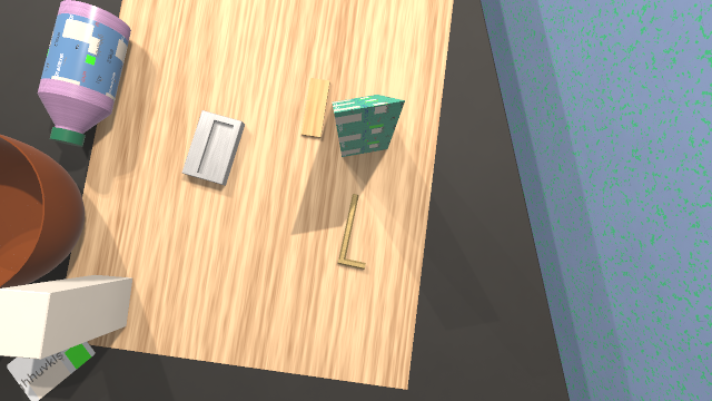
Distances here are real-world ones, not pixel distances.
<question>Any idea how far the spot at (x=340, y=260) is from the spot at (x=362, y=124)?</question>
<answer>6.8 in</answer>
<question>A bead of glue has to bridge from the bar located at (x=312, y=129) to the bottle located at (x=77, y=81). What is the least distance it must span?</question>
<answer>8.4 in</answer>
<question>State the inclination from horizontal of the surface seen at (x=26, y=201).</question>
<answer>0 degrees</answer>
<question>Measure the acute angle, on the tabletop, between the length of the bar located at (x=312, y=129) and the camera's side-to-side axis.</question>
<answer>81 degrees</answer>
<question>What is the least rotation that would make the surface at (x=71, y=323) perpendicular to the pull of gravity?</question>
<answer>90 degrees</answer>
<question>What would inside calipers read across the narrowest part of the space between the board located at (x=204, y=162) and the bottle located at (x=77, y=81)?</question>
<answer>3.7 in</answer>
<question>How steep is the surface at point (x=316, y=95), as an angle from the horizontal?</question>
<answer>0 degrees</answer>
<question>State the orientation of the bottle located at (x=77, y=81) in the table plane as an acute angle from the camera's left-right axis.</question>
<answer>80 degrees</answer>
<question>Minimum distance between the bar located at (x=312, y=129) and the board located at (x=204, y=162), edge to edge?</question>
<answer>2.7 in</answer>
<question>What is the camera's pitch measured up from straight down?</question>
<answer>5 degrees</answer>
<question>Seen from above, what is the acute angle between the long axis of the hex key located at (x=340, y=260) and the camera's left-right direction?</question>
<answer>78 degrees</answer>
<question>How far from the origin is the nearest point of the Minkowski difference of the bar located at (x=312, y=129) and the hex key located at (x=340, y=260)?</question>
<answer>3.1 in</answer>
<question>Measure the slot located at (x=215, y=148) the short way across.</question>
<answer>1.0 in</answer>
